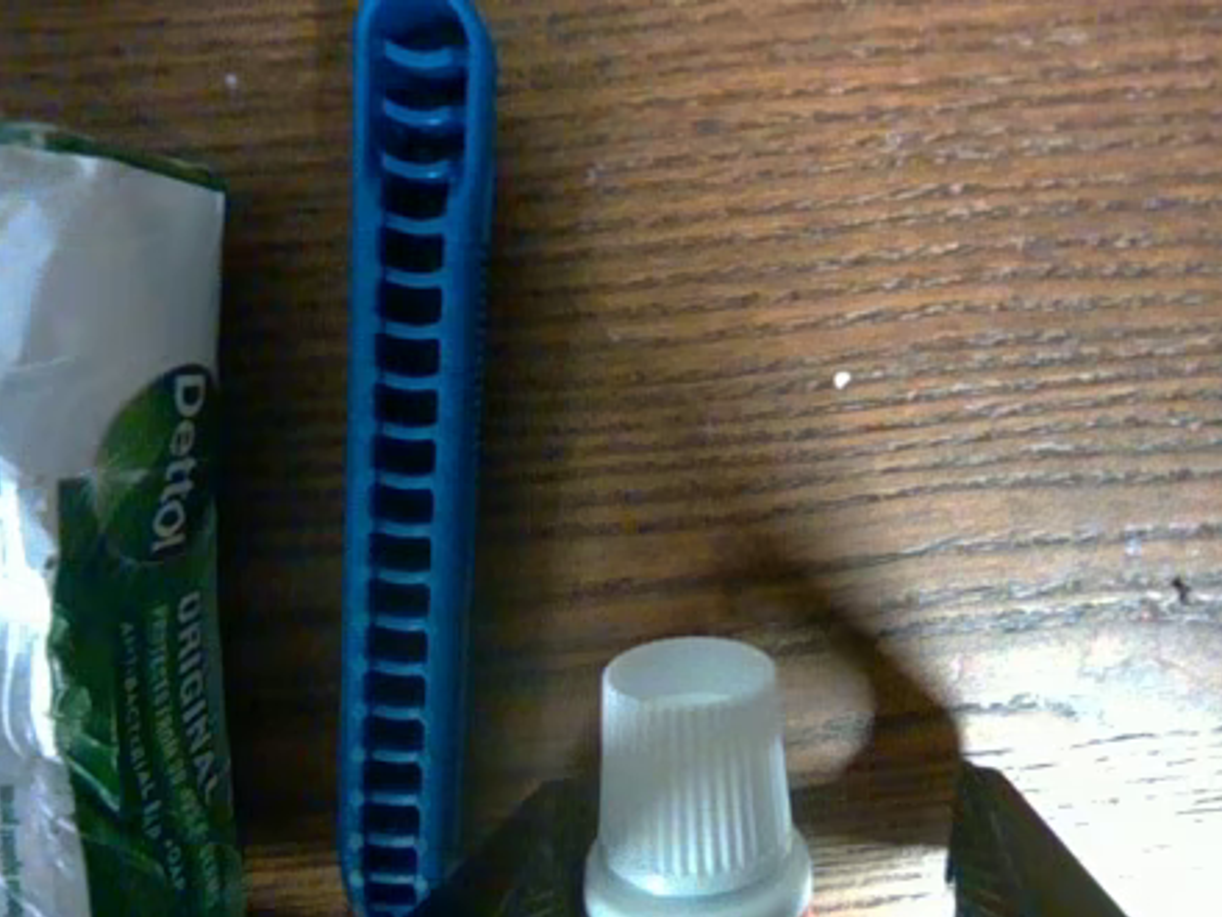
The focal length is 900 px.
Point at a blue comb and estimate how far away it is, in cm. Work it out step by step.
Pixel: (417, 445)
Endpoints: (348, 475), (475, 477)
Size in the image = √((475 − 348)² + (477 − 475)²) = 127 px
Actual size ≈ 1.1 cm
Depth = focal length × actual size ÷ size in the image = 900 × 1.1 ÷ 127 = 7.8 cm
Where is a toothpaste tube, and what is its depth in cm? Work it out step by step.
Pixel: (692, 793)
Endpoints: (598, 818), (790, 818)
Size in the image = 790 − 598 = 192 px
Actual size ≈ 1.8 cm
Depth = focal length × actual size ÷ size in the image = 900 × 1.8 ÷ 192 = 8.4 cm
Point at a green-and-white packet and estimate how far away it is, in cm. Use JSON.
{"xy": [20, 554], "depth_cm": 6.4}
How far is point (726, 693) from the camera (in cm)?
8.4
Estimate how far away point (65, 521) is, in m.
0.07
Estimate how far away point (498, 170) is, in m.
0.09
